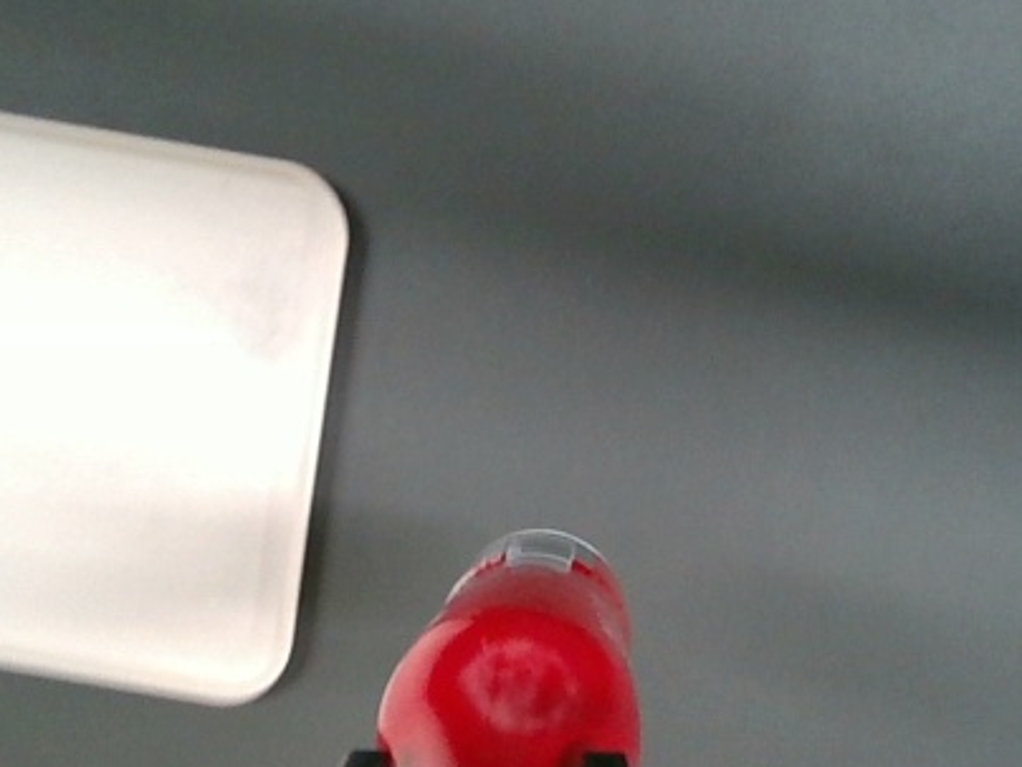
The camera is 48.0 cm above the table.
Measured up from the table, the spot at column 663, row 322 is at 0.0 cm.
